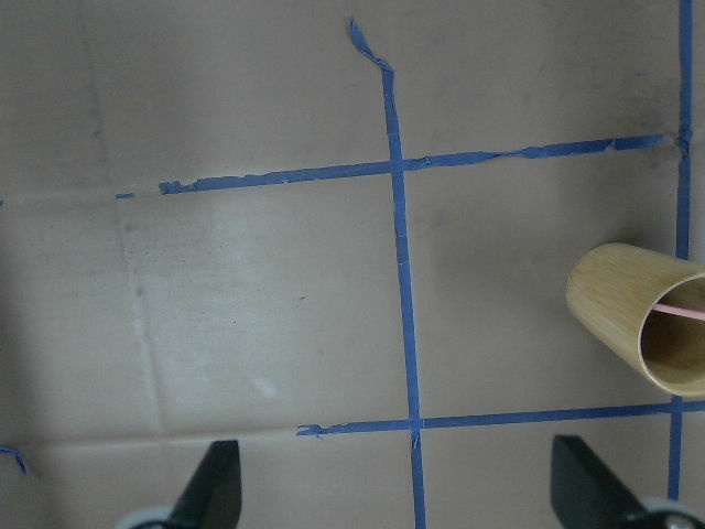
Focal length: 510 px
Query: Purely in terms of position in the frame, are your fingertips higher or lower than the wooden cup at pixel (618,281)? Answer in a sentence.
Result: In the frame, the fingertips appear lower than the wooden cup at pixel (618,281).
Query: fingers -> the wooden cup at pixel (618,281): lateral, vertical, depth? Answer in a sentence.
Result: Measured from the fingertips in the gripper frame, the wooden cup lies 0.179 m to the right, 0.027 m up and 0.212 m forward.
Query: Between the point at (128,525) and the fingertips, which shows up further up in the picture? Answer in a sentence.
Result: The fingertips are further up in the picture.
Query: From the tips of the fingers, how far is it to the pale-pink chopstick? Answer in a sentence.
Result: Right now, the pale-pink chopstick is 0.294 m from the gripper tips.
